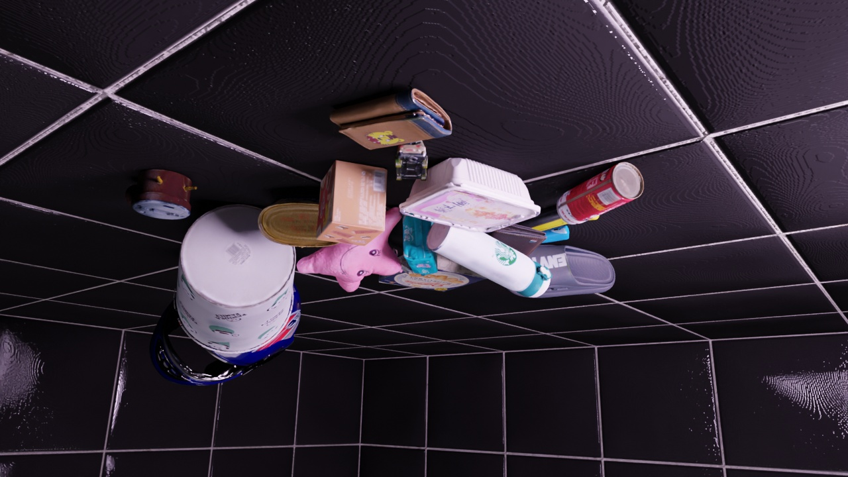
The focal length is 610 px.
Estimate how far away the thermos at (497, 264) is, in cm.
100.8
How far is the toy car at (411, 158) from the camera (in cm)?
79.7
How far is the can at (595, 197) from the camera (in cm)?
87.4
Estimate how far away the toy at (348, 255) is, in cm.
104.6
